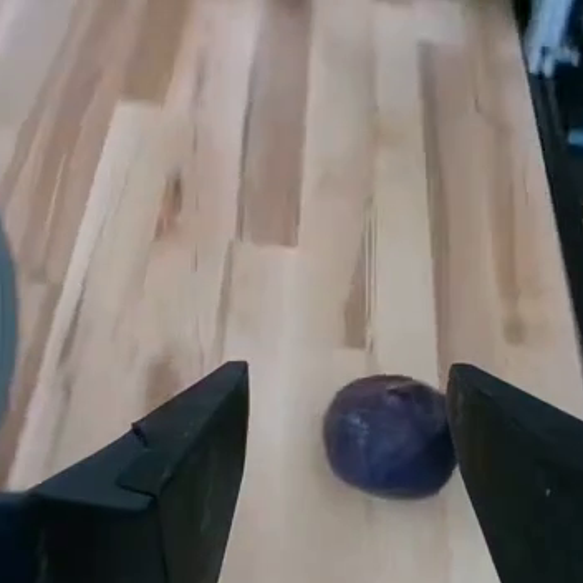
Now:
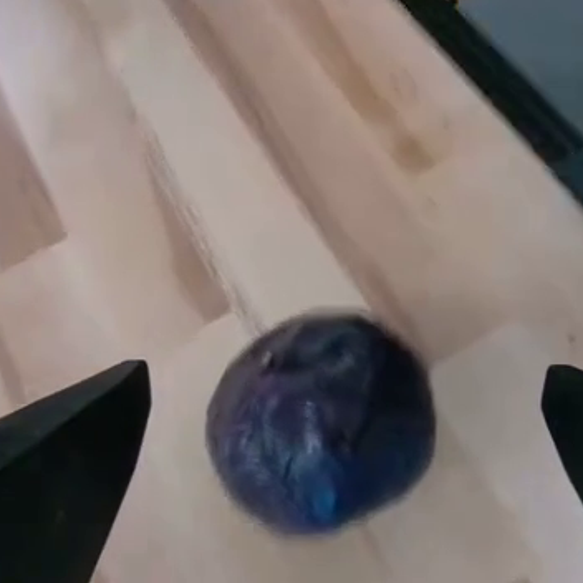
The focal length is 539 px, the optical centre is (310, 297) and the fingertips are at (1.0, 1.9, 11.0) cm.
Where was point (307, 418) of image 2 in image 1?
[391, 431]
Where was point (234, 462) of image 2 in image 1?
[337, 432]
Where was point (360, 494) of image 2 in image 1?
[395, 483]
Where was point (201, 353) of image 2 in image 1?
[334, 362]
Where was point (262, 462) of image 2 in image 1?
[357, 437]
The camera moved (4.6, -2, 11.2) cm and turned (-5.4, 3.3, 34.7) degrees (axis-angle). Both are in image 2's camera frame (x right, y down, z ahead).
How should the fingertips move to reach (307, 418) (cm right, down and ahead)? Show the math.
Match in image 1: (391, 431)
Lens distortion: small
With the camera's turn undone = (391, 431) rotated by (5.4, -3.3, -34.7) degrees = (406, 321)
Shift in x = 406 - 307 = 99 px
Pixels from centre = 406 - 310 = 96 px
Depth = (focal length × move right - pixels from centre × move ahead) / shift = (539 × 4.6 - 96 × 11.2) / 99 = (2479.4 - 1075.2) / 99 = 1404.2 / 99 = 14.2 cm
Right of the camera = (x - centre x) × depth / focal length = (307 - 310) × 14.2 / 539 = -0.1 cm
Down from the camera = (y - centre y) × depth / focal length = (418 - 297) × 14.2 / 539 = 3.2 cm
From the fingertips = (right, down, depth) - fingertips = (-0.1, 3.2, 14.2) - (1.0, 1.9, 11.0) = (-1.1, 1.3, 3.2) cm
Between the fingers? no
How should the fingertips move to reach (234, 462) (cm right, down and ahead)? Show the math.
Match in image 1: (337, 432)
Lens distortion: small
With the camera's turn undone = (337, 432) rotated by (5.4, -3.3, -34.7) degrees = (363, 352)
Shift in x = 363 - 234 = 129 px
Pixels from centre = 363 - 310 = 53 px
Depth = (focal length × move right - pixels from centre × move ahead) / shift = (539 × 4.6 - 53 × 11.2) / 129 = (2479.4 - 593.6) / 129 = 1885.8 / 129 = 14.6 cm
Right of the camera = (x - centre x) × depth / focal length = (234 - 310) × 14.6 / 539 = -2.1 cm
Down from the camera = (y - centre y) × depth / focal length = (462 - 297) × 14.6 / 539 = 4.5 cm
From the fingertips = (right, down, depth) - fingertips = (-2.1, 4.5, 14.6) - (1.0, 1.9, 11.0) = (-3.1, 2.6, 3.6) cm
Between the fingers? no
